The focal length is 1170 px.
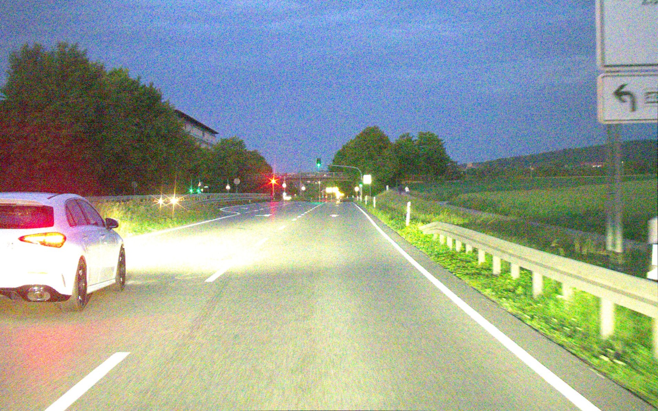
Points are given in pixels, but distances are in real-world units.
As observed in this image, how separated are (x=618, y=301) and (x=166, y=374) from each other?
4.63 m

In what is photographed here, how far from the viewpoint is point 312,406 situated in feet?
27.0

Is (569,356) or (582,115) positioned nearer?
(569,356)

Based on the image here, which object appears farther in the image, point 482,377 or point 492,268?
point 492,268

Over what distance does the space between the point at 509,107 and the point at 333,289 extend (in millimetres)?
4257

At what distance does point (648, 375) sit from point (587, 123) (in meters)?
5.38

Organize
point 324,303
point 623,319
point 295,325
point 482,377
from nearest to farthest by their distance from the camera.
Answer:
point 482,377
point 623,319
point 295,325
point 324,303

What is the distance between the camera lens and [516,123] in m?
14.6

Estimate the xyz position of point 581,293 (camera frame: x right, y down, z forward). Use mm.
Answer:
(3047, 1096, 14082)

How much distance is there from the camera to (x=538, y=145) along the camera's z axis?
569 inches

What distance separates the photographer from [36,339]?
37.9 feet

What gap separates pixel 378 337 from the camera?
39.2ft

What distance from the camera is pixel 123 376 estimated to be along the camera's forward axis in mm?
9335

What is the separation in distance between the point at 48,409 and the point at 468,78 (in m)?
8.18

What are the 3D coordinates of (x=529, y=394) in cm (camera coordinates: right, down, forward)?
(149, 141, 862)

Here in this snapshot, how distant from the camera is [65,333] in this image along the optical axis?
1202 cm

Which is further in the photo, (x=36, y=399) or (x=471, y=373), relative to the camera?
(x=471, y=373)

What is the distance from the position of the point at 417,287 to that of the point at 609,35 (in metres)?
5.26

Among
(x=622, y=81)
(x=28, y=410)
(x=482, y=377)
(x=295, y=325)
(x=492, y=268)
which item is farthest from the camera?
(x=492, y=268)

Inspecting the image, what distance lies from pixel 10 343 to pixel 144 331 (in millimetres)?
1505

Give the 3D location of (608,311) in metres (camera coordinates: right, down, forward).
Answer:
(2.98, 1.16, 12.44)

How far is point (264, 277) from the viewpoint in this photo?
19.5 m

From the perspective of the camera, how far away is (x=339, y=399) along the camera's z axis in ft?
27.6
